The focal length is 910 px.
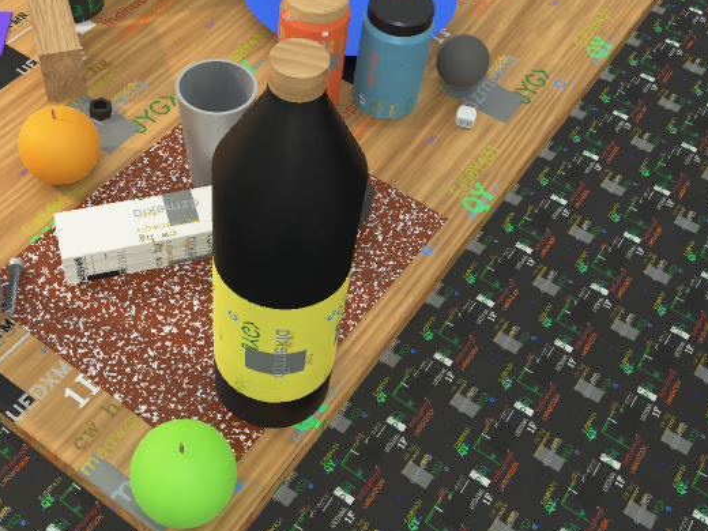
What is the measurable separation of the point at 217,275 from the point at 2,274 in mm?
258

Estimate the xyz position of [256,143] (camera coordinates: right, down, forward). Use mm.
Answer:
(-50, -63, 466)

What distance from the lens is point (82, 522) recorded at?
140.6cm

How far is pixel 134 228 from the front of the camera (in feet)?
2.34

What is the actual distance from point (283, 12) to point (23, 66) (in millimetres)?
279

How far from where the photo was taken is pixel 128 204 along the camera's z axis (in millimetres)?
727

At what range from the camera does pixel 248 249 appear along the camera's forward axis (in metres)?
0.50

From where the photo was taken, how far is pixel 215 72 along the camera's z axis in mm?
748

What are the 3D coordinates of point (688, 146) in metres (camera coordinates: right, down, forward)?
(0.735, -0.264, 2.079)

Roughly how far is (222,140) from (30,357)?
0.930 feet

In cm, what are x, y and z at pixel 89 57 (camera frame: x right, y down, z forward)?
(-26.4, -20.7, 88.3)

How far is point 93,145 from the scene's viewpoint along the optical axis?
0.76m

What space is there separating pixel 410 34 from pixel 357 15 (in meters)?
0.19

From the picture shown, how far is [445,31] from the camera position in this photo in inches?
37.98

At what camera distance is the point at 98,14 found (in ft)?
3.03

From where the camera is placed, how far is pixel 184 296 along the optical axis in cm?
72.4
